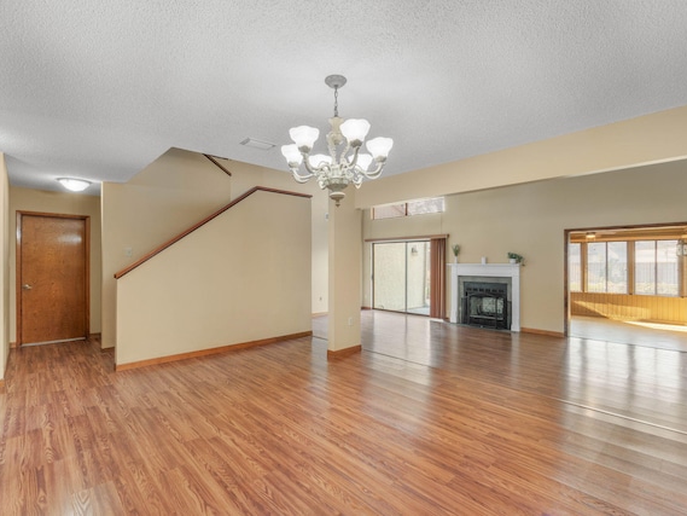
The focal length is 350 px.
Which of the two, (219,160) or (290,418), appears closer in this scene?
(290,418)

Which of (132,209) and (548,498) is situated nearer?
(548,498)

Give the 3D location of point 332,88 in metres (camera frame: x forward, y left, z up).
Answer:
(2.49, 0.08, 1.22)

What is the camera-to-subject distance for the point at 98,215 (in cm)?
635

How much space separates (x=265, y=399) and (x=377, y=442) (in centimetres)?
137

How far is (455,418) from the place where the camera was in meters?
3.11

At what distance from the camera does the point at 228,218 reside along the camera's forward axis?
550cm

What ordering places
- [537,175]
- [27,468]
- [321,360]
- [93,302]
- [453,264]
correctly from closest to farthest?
[27,468] < [537,175] < [321,360] < [93,302] < [453,264]

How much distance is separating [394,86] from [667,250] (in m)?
9.34

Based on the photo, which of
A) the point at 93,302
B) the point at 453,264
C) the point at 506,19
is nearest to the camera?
the point at 506,19

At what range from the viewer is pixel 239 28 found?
1839 mm

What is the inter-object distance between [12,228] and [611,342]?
10067 mm

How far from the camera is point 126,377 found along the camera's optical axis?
166 inches

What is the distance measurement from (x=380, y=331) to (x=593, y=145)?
4.80 m

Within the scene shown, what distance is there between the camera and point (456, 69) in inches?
88.4

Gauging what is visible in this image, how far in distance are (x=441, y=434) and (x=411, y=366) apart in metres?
1.84

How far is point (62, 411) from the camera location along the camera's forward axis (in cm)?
326

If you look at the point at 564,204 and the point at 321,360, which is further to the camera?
the point at 564,204

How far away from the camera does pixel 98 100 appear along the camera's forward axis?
2.68m

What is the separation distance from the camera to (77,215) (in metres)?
6.13

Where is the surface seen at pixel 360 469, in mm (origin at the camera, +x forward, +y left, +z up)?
(2347, -115, -1433)

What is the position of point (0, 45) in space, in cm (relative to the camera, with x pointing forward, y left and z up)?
(196, 193, 120)

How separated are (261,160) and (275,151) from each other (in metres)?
0.40
